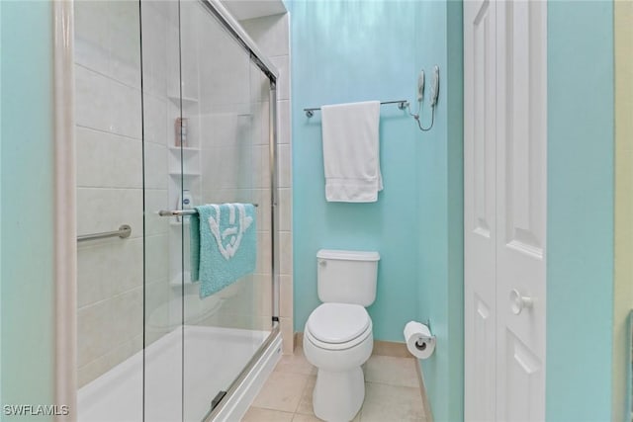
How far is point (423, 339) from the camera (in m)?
1.159
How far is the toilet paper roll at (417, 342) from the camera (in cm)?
115.0
